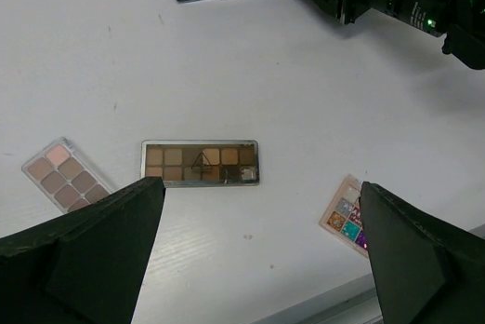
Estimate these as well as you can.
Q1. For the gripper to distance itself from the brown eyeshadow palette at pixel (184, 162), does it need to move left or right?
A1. right

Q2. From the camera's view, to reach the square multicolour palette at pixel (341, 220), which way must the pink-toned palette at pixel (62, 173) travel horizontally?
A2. right

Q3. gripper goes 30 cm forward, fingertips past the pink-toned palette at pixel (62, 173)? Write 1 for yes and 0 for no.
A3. 1

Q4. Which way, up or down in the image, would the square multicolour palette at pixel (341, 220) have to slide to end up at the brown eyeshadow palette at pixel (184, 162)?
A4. up

